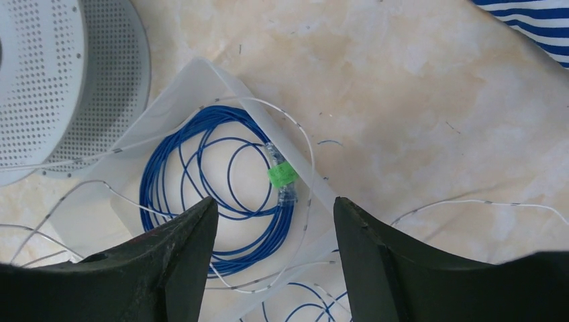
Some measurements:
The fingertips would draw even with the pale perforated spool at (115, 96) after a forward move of 13.2 centimeters.
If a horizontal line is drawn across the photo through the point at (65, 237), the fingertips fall above it.
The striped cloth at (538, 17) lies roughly 18.3 centimeters from the fingertips.
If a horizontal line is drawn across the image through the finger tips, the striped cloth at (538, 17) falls above it.
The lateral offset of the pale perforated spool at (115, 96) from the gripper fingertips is 14.7 centimeters left.
